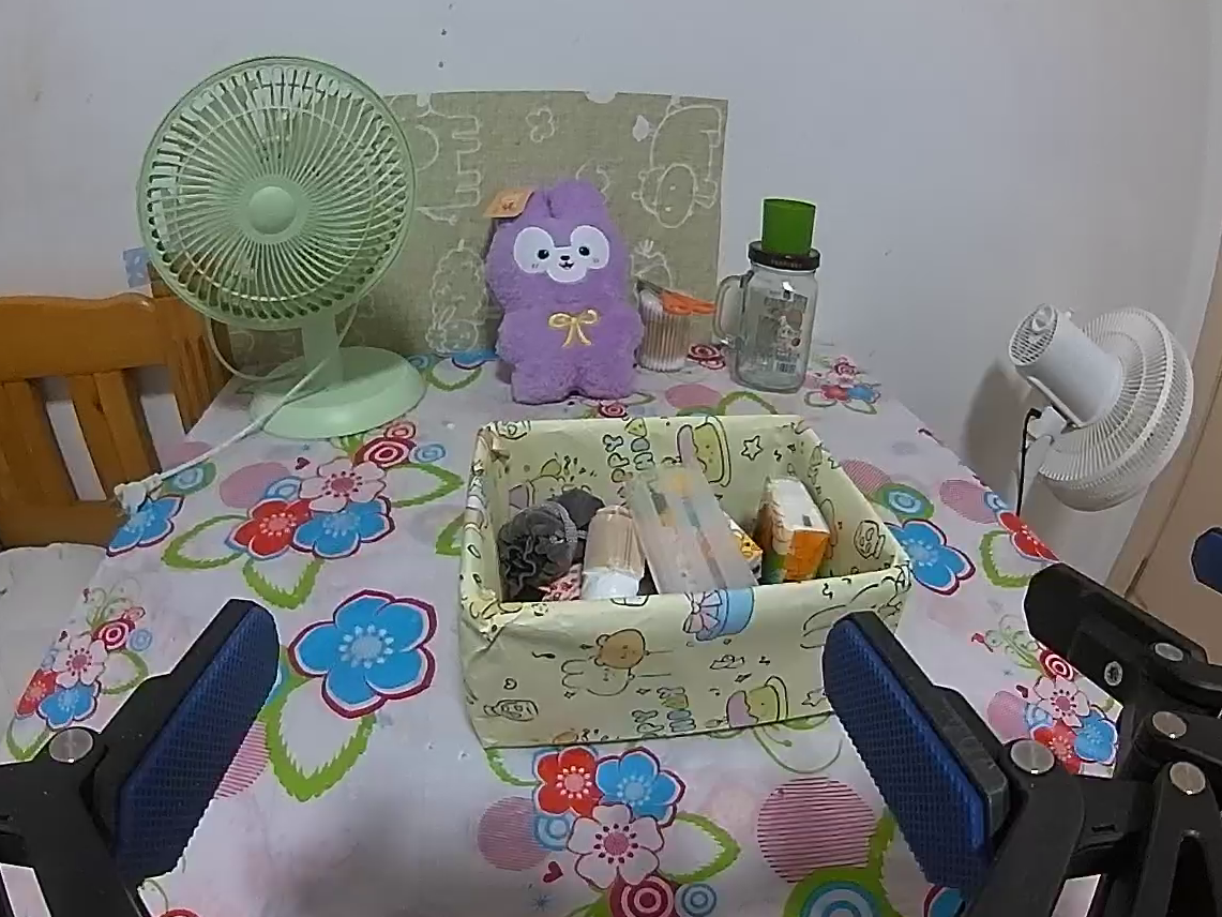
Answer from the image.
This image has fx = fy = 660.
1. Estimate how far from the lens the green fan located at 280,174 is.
I'd say 418 mm.
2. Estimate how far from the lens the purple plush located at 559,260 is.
I'd say 602 mm.
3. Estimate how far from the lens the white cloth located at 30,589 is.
I'd say 474 mm.
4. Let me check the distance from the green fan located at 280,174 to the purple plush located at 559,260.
Around 274 mm, point to point.
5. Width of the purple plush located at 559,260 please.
Somewhere near 123 mm.
